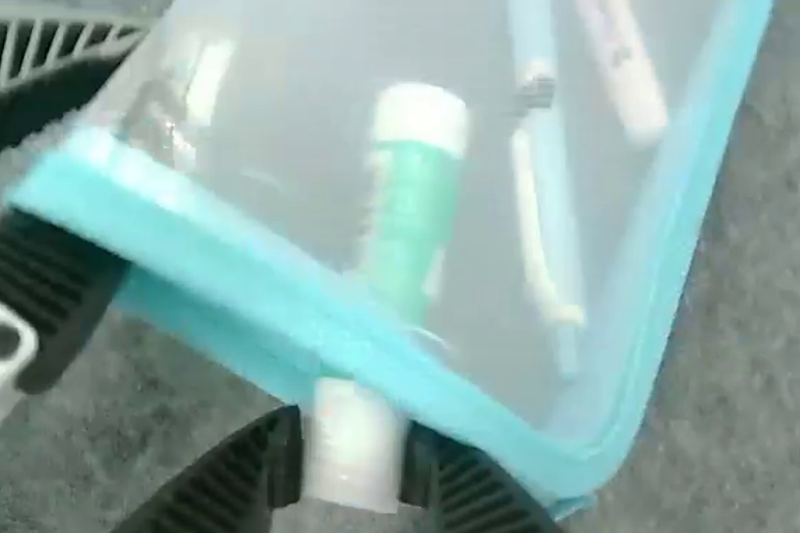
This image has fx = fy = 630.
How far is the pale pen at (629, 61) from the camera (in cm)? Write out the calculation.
True size ≈ 1.8 cm
Endpoints: (599, 72), (648, 55)
Size in the image = sqrt((648 - 599)^2 + (72 - 55)^2) = 52 px
Distance from the camera = focal length * true size / size in the image = 630 * 1.8 / 52 = 21.8 cm
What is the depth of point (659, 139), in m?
0.221
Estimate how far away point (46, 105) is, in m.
0.138
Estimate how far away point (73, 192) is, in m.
0.128
